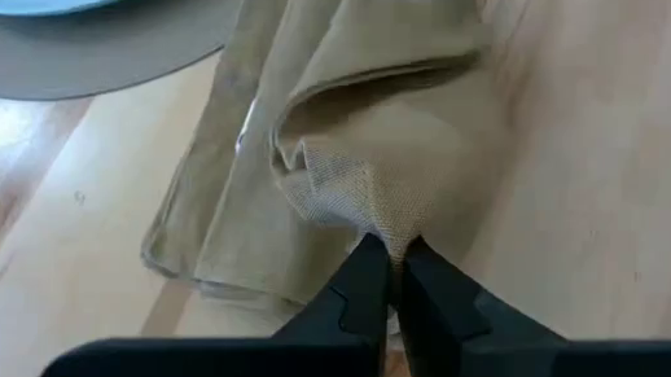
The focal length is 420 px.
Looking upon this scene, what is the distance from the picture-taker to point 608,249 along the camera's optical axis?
0.614ft

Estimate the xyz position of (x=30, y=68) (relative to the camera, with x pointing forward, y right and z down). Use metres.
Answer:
(0.251, -0.180, -0.071)

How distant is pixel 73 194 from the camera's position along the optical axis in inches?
8.91

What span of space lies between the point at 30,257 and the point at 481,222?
8.94 inches

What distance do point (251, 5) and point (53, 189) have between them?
5.80 inches

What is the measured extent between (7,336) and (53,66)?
14.9 cm

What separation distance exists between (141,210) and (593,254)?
22.1 cm

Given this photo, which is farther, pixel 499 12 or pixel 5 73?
pixel 5 73

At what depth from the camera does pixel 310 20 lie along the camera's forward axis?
0.708 feet

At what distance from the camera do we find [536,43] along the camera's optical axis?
0.218 meters

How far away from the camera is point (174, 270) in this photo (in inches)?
8.20

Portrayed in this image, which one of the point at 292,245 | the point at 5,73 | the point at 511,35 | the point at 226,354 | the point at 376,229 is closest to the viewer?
the point at 226,354

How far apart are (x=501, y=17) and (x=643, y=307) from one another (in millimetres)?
160

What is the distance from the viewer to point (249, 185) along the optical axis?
0.671 feet

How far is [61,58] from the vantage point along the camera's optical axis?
25.1 cm

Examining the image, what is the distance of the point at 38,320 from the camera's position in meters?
0.210

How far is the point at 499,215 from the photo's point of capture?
0.647 feet

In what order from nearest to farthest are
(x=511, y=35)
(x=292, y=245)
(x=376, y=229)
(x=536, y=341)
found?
(x=536, y=341) → (x=376, y=229) → (x=292, y=245) → (x=511, y=35)

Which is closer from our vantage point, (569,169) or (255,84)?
(569,169)

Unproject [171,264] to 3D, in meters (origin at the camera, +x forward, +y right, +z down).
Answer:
(0.209, -0.080, 0.037)

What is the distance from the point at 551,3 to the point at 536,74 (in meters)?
0.046

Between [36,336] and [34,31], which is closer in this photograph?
[36,336]

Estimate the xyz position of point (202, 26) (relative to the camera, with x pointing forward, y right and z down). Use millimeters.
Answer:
(245, -77, -95)
